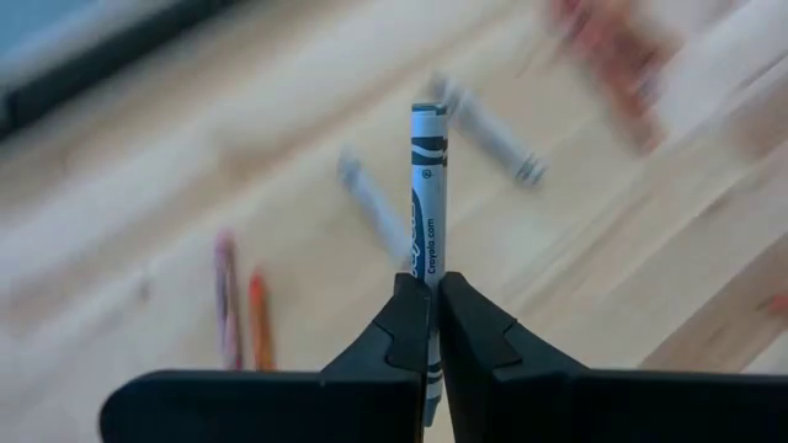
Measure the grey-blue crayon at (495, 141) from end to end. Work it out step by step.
Actual span ≈ 9.3 cm
Edges: (432, 81), (538, 182)
Span in the image = √((538 - 432)² + (182 - 81)²) = 146 px
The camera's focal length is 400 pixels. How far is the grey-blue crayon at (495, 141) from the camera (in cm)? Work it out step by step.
Distance = focal length × actual span / span in the image = 400 × 9.3 / 146 = 25.5 cm
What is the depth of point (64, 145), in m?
0.23
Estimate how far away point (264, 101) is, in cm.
24.1
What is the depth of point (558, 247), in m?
0.24
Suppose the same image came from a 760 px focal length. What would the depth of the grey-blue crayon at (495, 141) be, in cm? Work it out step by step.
Distance = focal length × actual span / span in the image = 760 × 9.3 / 146 = 48.4 cm
